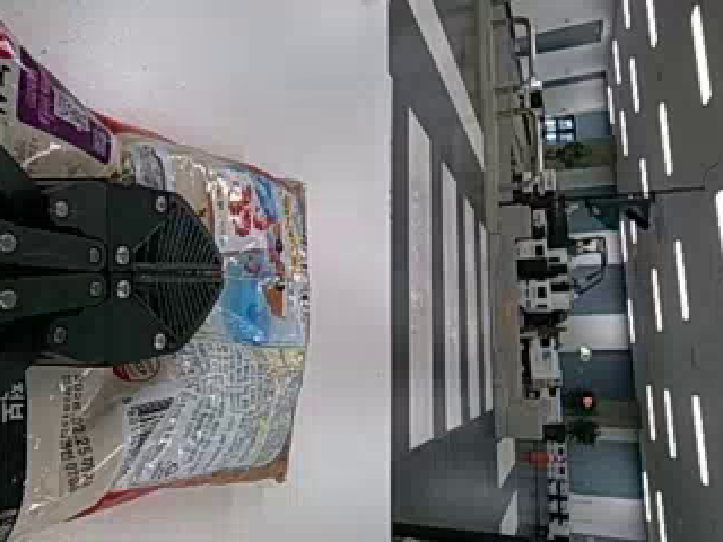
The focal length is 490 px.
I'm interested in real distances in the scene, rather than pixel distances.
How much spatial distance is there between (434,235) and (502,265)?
138.46 inches

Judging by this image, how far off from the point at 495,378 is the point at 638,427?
28.437 ft

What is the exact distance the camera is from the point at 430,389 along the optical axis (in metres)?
3.440

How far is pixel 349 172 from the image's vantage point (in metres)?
0.447

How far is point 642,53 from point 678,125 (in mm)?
2792

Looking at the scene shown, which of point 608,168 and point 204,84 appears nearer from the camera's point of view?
point 204,84

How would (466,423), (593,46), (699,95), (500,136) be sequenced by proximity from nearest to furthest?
(466,423)
(699,95)
(500,136)
(593,46)

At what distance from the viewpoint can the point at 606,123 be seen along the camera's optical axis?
12.186m

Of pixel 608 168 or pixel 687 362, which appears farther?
pixel 608 168

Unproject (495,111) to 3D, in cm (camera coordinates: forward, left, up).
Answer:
(672.7, -186.2, 220.9)

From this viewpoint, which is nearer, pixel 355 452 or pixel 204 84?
pixel 204 84

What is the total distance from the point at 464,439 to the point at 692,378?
4.973 metres

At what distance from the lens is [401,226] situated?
3.034 metres

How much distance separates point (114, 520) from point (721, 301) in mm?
7082

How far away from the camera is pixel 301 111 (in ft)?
1.229

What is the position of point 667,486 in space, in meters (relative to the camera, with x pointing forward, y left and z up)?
(9.562, -6.100, -4.305)

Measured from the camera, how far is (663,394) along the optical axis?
30.849 ft

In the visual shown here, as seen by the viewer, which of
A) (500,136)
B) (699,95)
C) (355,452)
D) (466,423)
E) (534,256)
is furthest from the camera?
(534,256)

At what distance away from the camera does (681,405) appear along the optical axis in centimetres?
804.3

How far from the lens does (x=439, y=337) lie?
3.757m

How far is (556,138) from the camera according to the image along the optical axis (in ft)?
41.376

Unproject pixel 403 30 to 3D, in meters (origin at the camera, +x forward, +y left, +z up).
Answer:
(3.367, -0.290, 1.666)

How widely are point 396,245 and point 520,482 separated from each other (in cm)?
708.8
